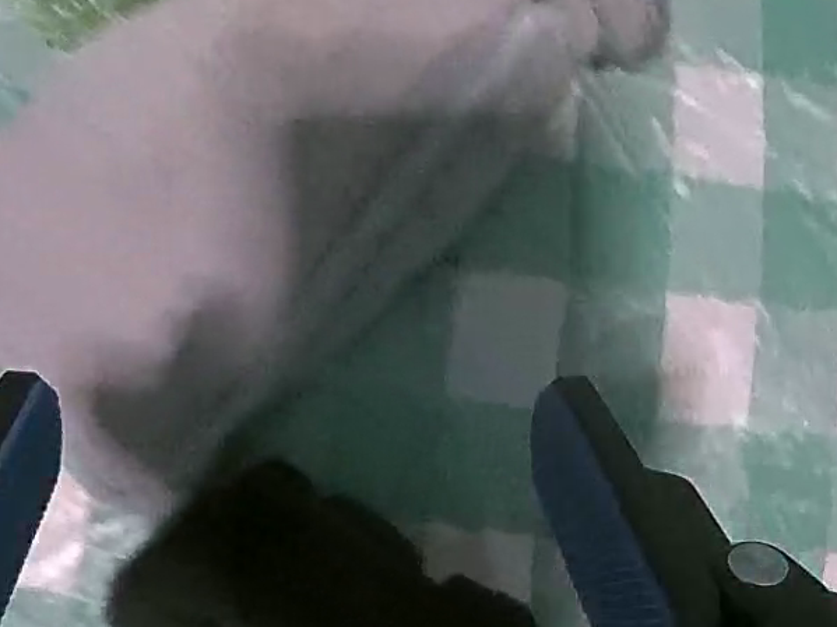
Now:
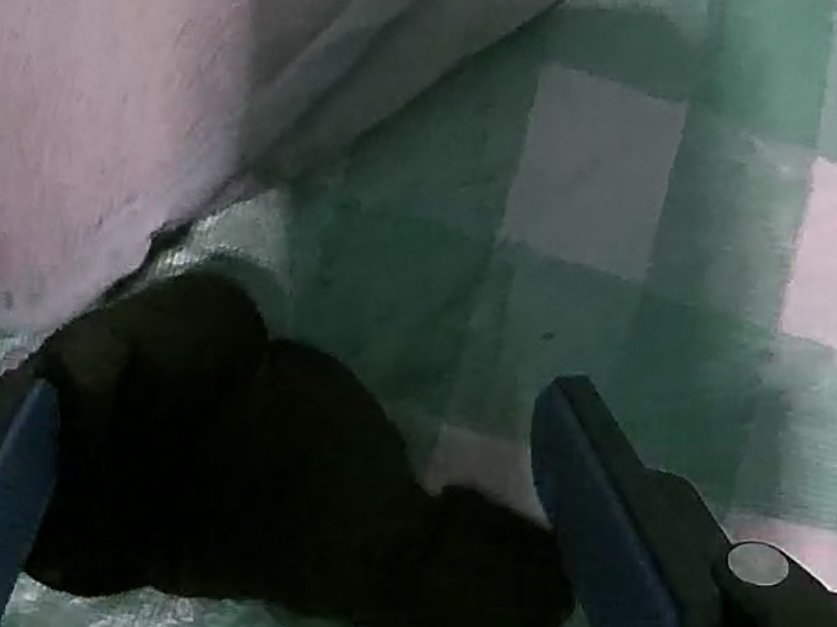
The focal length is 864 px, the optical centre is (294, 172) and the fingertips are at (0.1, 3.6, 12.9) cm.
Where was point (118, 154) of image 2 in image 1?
[179, 391]
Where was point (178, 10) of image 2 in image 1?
[208, 289]
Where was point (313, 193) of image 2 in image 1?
[318, 393]
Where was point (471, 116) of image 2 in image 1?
[414, 320]
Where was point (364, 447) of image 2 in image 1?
[386, 554]
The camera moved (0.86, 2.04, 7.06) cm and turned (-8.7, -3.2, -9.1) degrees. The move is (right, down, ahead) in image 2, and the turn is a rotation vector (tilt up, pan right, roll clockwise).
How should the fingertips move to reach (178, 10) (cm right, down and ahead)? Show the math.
Match in image 1: (208, 289)
Lens distortion: small
Without the rotation = (208, 289) rotated by (8.7, 3.2, 9.1) degrees = (250, 146)
Parallax in y = 146 - 10 = 136 px
Pixels from centre = 146 - 172 = -26 px
Depth = (focal length · move down - pixels from centre · move ahead) / parallax = (864 · 2.04 - (-26) · 7.06) / 136 = (1762.56 - (-183.56)) / 136 = 1946.12 / 136 = 14.3 cm
Right of the camera = (x - centre x) · depth / focal length = (178 - 294) · 14.3 / 864 = -1.9 cm
Down from the camera = (y - centre y) · depth / focal length = (10 - 172) · 14.3 / 864 = -2.7 cm
Offset = (right, down, depth) - fingertips = (-1.9, -2.7, 14.3) - (0.1, 3.6, 12.9) = (-2.0, -6.3, 1.4) cm
Between the fingers? no
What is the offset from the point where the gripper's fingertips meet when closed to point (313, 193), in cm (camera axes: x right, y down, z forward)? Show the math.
Match in image 1: (318, 393)
Lens distortion: too large to triangulate
Estimated depth ≈ 15.6 cm
Right of the camera = (x - centre x) · depth / focal length = (313 - 294) · 15.6 / 864 = 0.3 cm
Down from the camera = (y - centre y) · depth / focal length = (193 - 172) · 15.6 / 864 = 0.4 cm
Offset = (right, down, depth) - fingertips = (0.3, 0.4, 15.6) - (0.1, 3.6, 12.9) = (0.2, -3.2, 2.7) cm
Between the fingers? no
